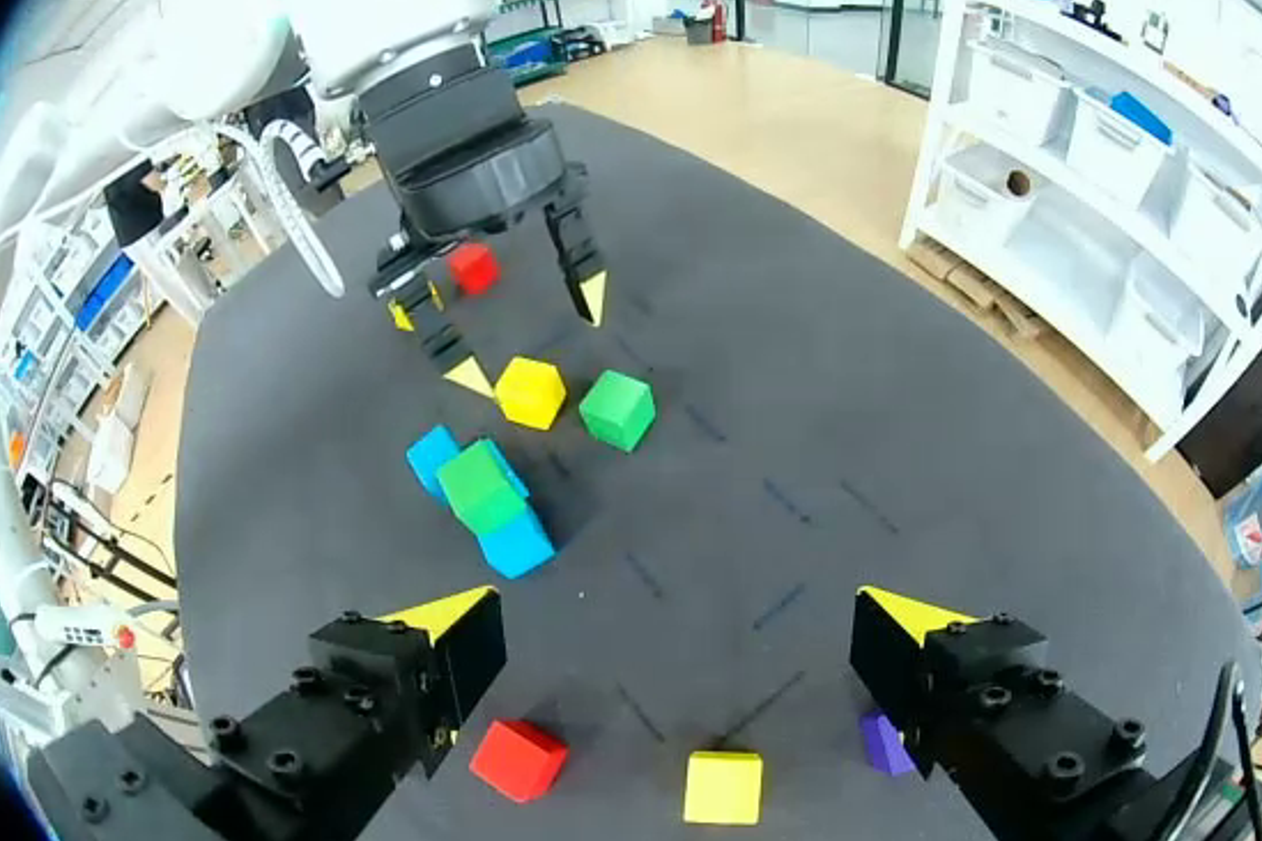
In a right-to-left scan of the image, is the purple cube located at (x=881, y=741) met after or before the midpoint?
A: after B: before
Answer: B: before
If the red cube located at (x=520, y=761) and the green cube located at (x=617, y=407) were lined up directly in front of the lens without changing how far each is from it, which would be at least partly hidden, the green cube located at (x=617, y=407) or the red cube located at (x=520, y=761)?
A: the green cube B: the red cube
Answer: A: the green cube
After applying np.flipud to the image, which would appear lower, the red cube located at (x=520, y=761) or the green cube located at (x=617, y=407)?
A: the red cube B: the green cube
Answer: B: the green cube
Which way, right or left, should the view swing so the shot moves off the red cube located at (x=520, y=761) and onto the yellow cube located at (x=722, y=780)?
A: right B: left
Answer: A: right
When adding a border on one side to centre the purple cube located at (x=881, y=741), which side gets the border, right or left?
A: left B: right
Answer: B: right
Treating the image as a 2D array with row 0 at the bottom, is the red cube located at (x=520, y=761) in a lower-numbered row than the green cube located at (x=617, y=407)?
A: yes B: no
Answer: A: yes
